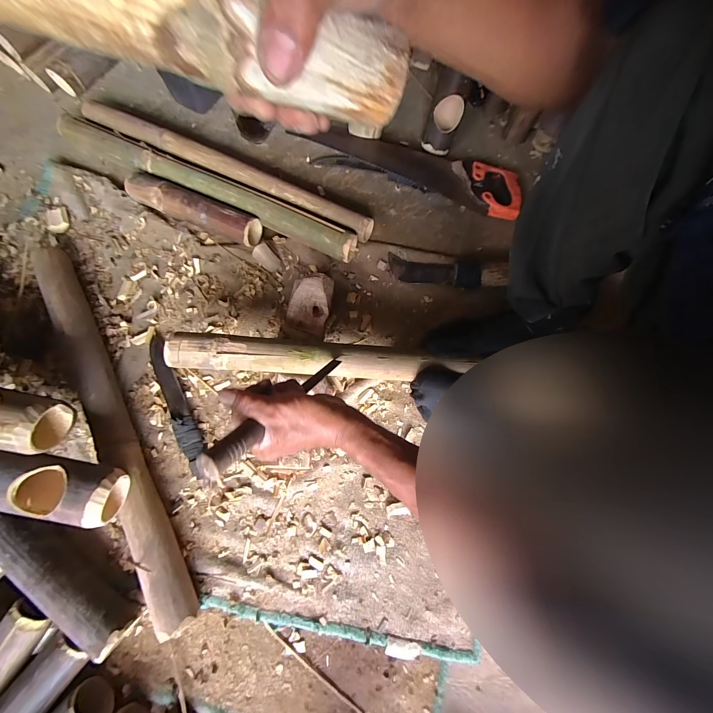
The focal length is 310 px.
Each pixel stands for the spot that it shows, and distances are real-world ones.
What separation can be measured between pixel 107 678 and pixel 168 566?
166mm

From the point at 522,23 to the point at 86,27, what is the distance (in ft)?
0.958

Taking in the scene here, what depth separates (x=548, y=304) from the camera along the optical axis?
1.387 feet

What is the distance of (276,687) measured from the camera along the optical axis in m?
0.424

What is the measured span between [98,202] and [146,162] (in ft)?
0.431

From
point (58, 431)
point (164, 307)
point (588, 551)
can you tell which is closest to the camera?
point (588, 551)

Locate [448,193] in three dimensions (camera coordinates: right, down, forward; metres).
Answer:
(0.187, -0.331, 0.628)

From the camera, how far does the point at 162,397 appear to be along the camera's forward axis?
20.73 inches

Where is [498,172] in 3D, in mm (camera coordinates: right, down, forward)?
(300, -388, 652)

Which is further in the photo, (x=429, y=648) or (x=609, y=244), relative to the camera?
(x=429, y=648)

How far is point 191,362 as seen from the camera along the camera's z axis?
1.484 feet

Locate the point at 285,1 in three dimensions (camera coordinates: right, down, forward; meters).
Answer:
(-0.033, -0.163, 0.142)

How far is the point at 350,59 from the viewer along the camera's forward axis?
17.8 centimetres

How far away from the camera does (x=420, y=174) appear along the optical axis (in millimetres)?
638

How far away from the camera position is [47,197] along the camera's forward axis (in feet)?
2.036

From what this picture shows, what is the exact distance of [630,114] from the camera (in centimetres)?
21.2

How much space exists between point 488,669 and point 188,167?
973mm

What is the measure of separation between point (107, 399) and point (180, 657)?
382 mm

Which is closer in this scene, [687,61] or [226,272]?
[687,61]

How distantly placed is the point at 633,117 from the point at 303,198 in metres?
0.503

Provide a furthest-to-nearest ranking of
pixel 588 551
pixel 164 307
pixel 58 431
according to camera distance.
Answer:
pixel 164 307 → pixel 58 431 → pixel 588 551

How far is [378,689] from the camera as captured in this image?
0.424 m

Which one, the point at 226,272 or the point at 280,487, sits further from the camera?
the point at 226,272
